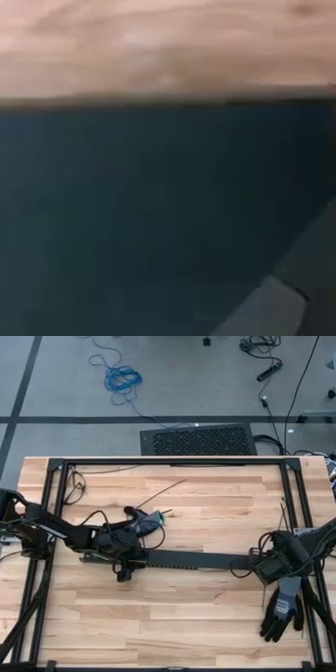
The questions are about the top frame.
Prompt: How far is the spot at [11, 134] to the spot at [64, 271] in centimetres? Roughly is fine.
Response: 4

Prompt: I'm wondering how far the spot at [32, 324] is from the spot at [152, 317]. In centimetres, please. Roughly is fine.
Response: 3

Prompt: What's the distance to the spot at [64, 271] from the camera position in centimetres? Roughly is fine.
Response: 18

Prompt: What depth would a depth sensor at the camera report for the spot at [32, 324] in centimetres? Roughly is fine.
Response: 18

Prompt: From this vantage point, how far off is the spot at [45, 279] in centimetres? Roughly is fine.
Response: 18

Prompt: Camera distance of the spot at [148, 165] in centimetres? Roughly is fine.
Response: 16

Prompt: Give me the range from the camera to the spot at [91, 39]. In centimetres, please. Roughly is fine.
Response: 17

Prompt: So how far is the spot at [91, 39] from the spot at [148, 165] in centimetres? Roughly is fine.
Response: 3

